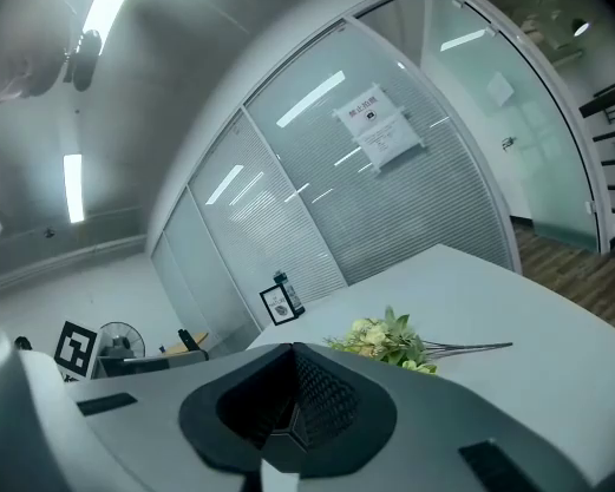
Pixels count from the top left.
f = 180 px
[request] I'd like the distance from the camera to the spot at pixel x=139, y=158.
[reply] The spot at pixel x=139, y=158 sits about 2.07 meters away.
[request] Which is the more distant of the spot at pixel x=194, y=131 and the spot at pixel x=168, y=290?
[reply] The spot at pixel x=168, y=290 is the more distant one.
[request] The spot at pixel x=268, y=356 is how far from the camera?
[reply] About 0.08 meters from the camera.
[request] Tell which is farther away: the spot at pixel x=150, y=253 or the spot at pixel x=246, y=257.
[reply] The farther one is the spot at pixel x=150, y=253.
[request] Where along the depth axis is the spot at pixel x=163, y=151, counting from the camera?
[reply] It's about 1.96 meters away.
